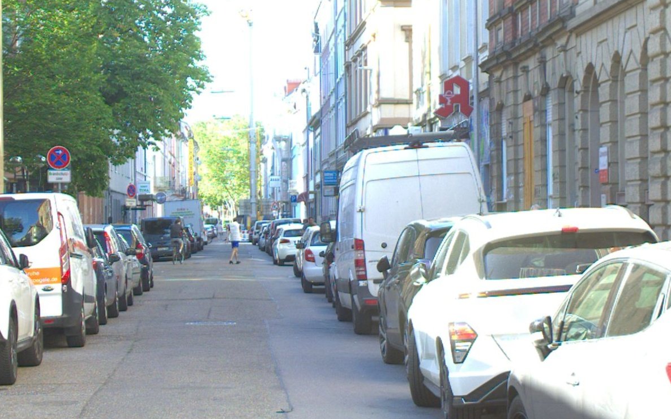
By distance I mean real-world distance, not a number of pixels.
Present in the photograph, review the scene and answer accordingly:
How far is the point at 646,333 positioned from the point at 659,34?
59.5 feet

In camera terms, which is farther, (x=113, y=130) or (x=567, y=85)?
(x=113, y=130)

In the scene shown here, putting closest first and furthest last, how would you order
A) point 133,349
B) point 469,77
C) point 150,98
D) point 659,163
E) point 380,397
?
1. point 380,397
2. point 133,349
3. point 659,163
4. point 469,77
5. point 150,98

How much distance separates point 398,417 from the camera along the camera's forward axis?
15.5 metres

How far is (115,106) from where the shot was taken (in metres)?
64.5

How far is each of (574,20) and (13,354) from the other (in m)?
16.0

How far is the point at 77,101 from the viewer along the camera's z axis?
5479 cm

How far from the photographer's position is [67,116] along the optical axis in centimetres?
5975

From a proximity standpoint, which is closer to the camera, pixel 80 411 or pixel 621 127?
pixel 80 411

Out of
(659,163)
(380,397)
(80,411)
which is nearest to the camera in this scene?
(80,411)

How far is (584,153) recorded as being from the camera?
33.4 metres

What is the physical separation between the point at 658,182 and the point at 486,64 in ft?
61.5

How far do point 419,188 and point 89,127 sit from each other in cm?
3045

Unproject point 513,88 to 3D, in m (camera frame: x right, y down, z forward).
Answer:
(3.65, -2.48, 40.22)

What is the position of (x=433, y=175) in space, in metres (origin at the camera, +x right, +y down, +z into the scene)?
(1.35, -0.46, 26.77)

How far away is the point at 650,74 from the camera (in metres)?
27.5

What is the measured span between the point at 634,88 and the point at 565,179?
6.51 metres

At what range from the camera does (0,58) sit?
163 feet

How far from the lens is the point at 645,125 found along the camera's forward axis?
90.9 ft

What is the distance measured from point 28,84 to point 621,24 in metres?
30.9

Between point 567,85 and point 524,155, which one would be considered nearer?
point 567,85

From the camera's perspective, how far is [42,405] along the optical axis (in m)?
16.1

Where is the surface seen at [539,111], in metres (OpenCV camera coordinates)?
(3.95, -1.88, 37.84)
